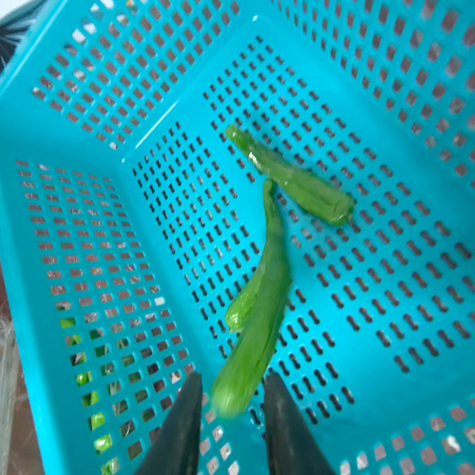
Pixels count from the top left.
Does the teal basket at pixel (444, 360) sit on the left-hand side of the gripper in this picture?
no
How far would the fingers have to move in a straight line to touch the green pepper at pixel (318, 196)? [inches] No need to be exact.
around 5 inches
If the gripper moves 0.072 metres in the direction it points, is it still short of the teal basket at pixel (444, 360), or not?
no
